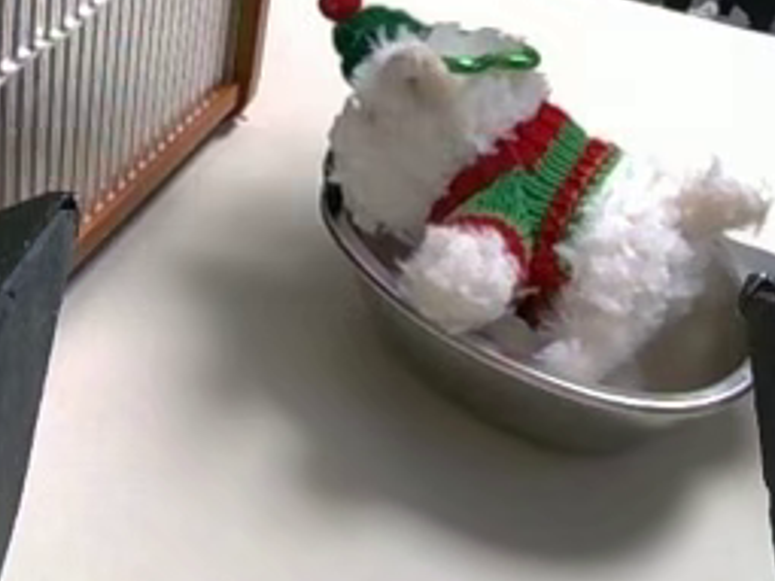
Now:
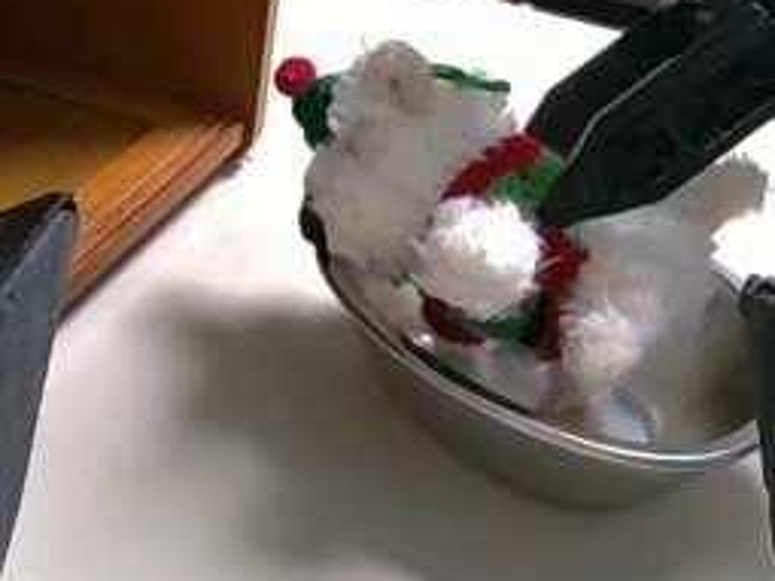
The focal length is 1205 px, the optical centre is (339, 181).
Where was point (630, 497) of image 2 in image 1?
[627, 441]
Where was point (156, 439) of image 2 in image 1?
[171, 392]
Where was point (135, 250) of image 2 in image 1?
[142, 206]
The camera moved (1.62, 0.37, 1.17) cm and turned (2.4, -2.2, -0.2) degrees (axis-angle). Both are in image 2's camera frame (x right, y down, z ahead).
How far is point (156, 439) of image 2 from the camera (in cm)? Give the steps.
Match in image 1: (171, 392)
Lens distortion: small
Corrected for the turn = (171, 392) rotated by (-2.4, 2.2, 0.2) degrees = (216, 443)
Disparity in x = 216 - 156 = 60 px
Pixels from centre = 216 - 339 = -123 px
Depth = (focal length · move right - pixels from centre · move ahead) / disparity = (1205 · 1.62 - (-123) · 1.17) / 60 = (1952.1 - (-143.91)) / 60 = 2096.01 / 60 = 34.9 cm
